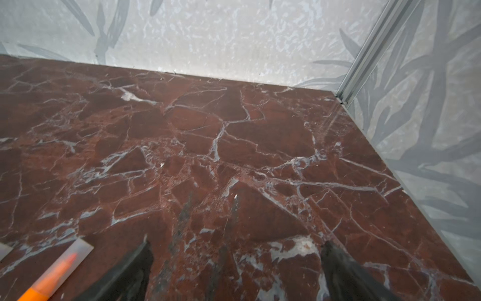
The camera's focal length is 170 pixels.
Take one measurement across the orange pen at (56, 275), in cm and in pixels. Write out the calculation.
True span ≈ 1.7 cm
Edge pixels: (48, 267), (63, 282)
Apparent span = sqrt((63 - 48)^2 + (282 - 267)^2) = 21 px
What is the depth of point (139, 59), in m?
0.394
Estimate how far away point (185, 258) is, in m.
0.157
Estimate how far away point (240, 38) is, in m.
0.374
